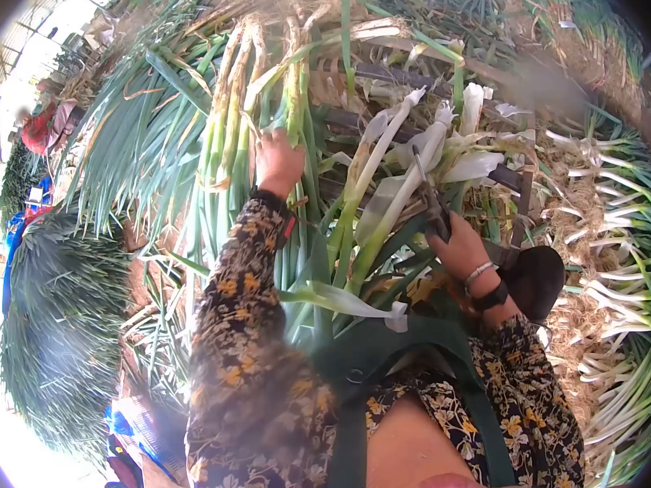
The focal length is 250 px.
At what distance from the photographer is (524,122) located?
426 mm

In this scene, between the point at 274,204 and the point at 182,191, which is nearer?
the point at 274,204

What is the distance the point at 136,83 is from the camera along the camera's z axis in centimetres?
45.2

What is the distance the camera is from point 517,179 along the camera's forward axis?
424mm

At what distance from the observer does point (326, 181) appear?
1.737 feet

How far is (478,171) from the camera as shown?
0.412 m

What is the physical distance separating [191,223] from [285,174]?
13.99 inches

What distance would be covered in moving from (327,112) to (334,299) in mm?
420

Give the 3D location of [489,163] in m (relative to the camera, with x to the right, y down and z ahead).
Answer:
(0.332, -0.164, 0.413)

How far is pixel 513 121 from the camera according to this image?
17.12 inches

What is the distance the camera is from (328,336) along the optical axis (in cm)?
37.5

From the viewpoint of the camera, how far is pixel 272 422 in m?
0.157

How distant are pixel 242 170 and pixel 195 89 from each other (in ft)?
0.956

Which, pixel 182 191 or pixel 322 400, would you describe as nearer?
pixel 322 400

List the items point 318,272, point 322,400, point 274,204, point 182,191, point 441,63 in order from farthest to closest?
1. point 441,63
2. point 182,191
3. point 318,272
4. point 274,204
5. point 322,400

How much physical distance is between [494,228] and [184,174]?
0.958 m

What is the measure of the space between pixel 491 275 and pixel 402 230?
0.651 ft

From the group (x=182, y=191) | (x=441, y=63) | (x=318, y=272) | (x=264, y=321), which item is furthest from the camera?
(x=441, y=63)

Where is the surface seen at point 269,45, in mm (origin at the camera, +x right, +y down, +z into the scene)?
(-143, -520, 494)

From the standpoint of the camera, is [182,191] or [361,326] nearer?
[361,326]

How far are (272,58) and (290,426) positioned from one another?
712mm

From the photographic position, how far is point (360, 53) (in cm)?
89.6

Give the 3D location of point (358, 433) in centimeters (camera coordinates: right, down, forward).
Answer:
(2.8, 15.4, 16.2)
